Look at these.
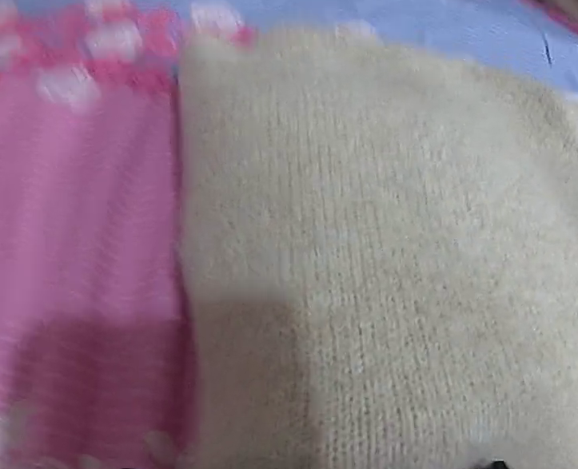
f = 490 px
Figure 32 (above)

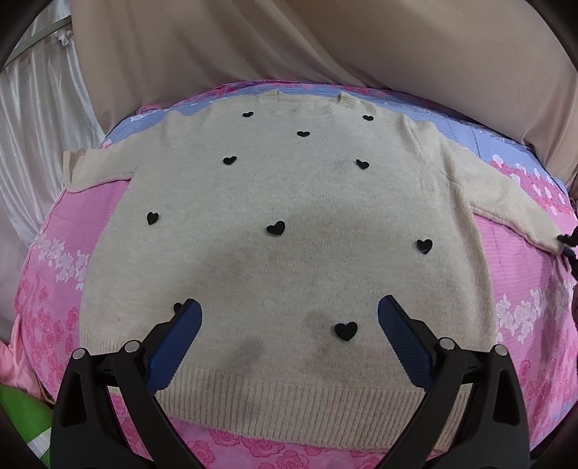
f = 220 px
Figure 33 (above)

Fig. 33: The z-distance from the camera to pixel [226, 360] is sixteen centimetres.
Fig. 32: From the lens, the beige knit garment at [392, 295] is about fifteen centimetres away.
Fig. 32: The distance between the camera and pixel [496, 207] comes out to eighteen centimetres.
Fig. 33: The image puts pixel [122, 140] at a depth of forty-one centimetres.
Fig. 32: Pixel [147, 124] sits twenty-six centimetres from the camera.
